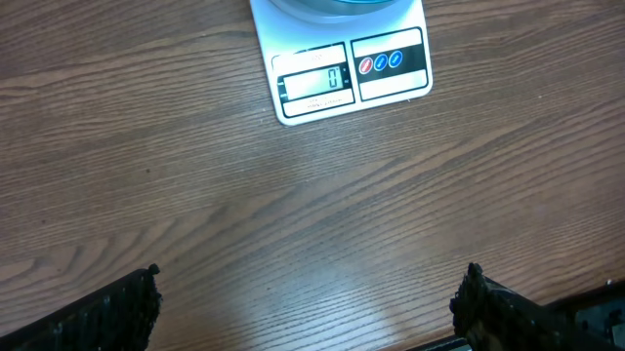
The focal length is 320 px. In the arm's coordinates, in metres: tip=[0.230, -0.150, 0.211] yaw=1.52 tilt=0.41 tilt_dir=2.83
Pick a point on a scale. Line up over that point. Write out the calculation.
Scale: at (348, 64)
Spot straight below the gripper: (288, 196)
Offset right in the picture ≈ 0.053 m
Offset up in the picture ≈ 0.123 m
Picture right, in the arm's axes = (cos(yaw), sin(yaw)) = (cos(1.52), sin(1.52)) = (0.051, 0.999)
Picture up, in the arm's axes = (-sin(yaw), cos(yaw)) = (-0.999, 0.051)
Move = offset right × picture right + offset up × picture up = 0.053 × (0.051, 0.999) + 0.123 × (-0.999, 0.051) = (-0.120, 0.059) m
Goal = tip + move = (0.230, -0.150) + (-0.120, 0.059) = (0.110, -0.091) m
Distance to move = √((-0.120)² + 0.059²) = 0.134 m
Lined up before the move (within 0.02 m)? 0.134 ≥ 0.02, so no
